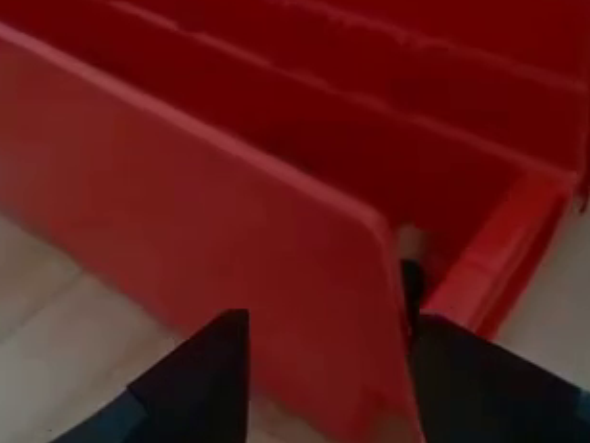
Prompt: How far apart are the surface at (x=527, y=405) and the surface at (x=50, y=273) in real space, point to point?
Response: About 7.5 inches

Prompt: Find the depth of the surface at (x=520, y=365).
Response: About 3.3 inches

Prompt: Could you estimate how far the surface at (x=50, y=273) is from the camera?
Response: About 8.7 inches

Prompt: How far away from the viewer does the surface at (x=527, y=405) sit?
Response: About 2.8 inches

Prompt: Roughly how far is the surface at (x=282, y=58) from the surface at (x=211, y=4) in the actual scene?
Response: About 1.4 inches

Prompt: The surface at (x=282, y=58): less than 10 inches from camera? Yes or no?
Response: Yes

Prompt: Find how much deeper the surface at (x=211, y=4) is than the surface at (x=502, y=382) in this image.
Response: About 5.9 inches

